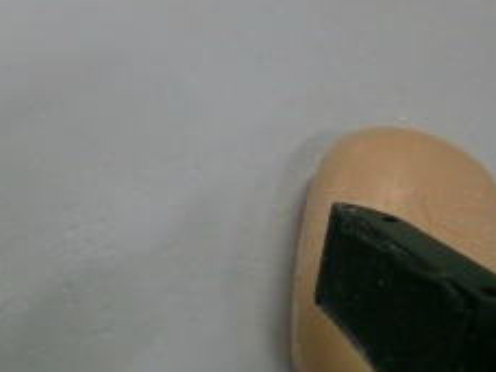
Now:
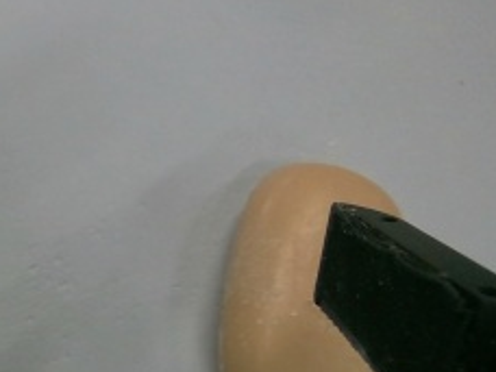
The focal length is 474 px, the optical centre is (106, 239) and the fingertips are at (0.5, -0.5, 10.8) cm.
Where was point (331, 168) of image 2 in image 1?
[410, 136]
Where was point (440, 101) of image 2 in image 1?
out of view
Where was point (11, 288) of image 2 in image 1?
[46, 250]
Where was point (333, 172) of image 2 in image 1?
[414, 140]
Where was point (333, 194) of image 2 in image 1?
[416, 162]
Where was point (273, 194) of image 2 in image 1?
[346, 161]
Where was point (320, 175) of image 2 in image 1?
[400, 141]
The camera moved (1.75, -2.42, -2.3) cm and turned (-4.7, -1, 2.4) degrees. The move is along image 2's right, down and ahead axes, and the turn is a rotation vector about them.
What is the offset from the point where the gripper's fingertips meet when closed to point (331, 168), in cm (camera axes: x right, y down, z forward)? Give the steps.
Same point in image 1: (410, 136)
Lens distortion: small
Without the rotation = (410, 136) rotated by (4.7, 1, -2.4) degrees = (423, 80)
Shift in x = 423 − 331 = 92 px
Pixels from centre = 423 − 106 = 317 px
Depth = (focal length × move right − pixels from centre × move ahead) / shift = (474 × 1.75 − 317 × (-2.3)) / 92 = (829.5 − (-729.1)) / 92 = 1558.6 / 92 = 16.9 cm
Right of the camera = (x − centre x) × depth / focal length = (331 − 106) × 16.9 / 474 = 8.0 cm
Down from the camera = (y − centre y) × depth / focal length = (168 − 239) × 16.9 / 474 = -2.5 cm
From the fingertips = (right, down, depth) − fingertips = (8.0, -2.5, 16.9) − (0.5, -0.5, 10.8) = (7.5, -2.0, 6.1) cm
Between the fingers? no
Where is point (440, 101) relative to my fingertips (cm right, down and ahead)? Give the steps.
Same point in image 1: out of view, so can't triangulate
Depth by eye ≈ 20.0 cm
Right of the camera = (x − centre x) × depth / focal length = (440 − 106) × 20.0 / 474 = 14.1 cm
Down from the camera = (y − centre y) × depth / focal length = (101 − 239) × 20.0 / 474 = -5.8 cm
From the fingertips = (right, down, depth) − fingertips = (14.1, -5.8, 20.0) − (0.5, -0.5, 10.8) = (13.6, -5.3, 9.2) cm
Between the fingers? no
